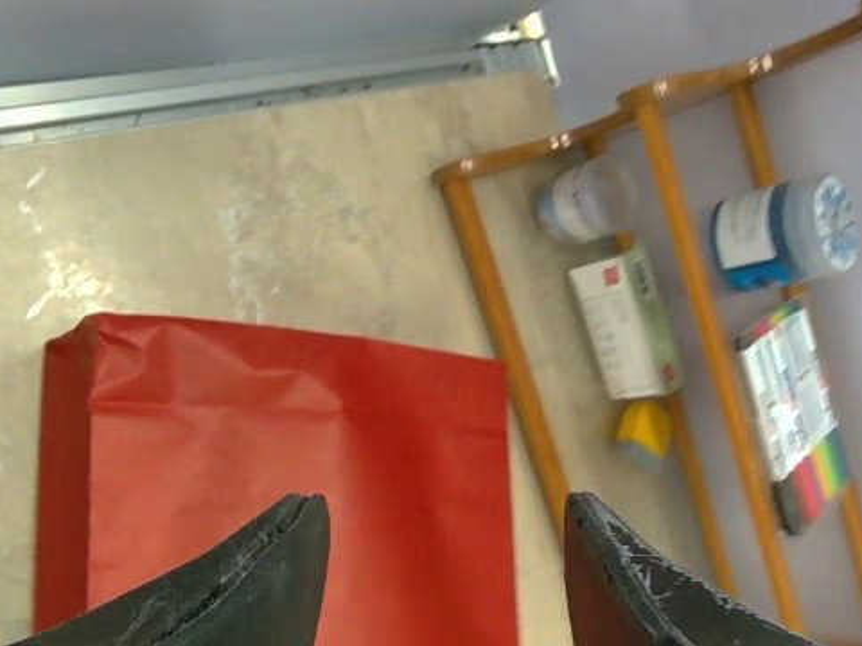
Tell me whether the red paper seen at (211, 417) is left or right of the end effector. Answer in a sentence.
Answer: The lateral correction needed for the red paper seen at (211, 417) is to the left.
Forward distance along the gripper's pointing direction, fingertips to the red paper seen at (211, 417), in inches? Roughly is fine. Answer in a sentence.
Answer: To be level with the red paper seen at (211, 417), the gripper must still advance 5 in.
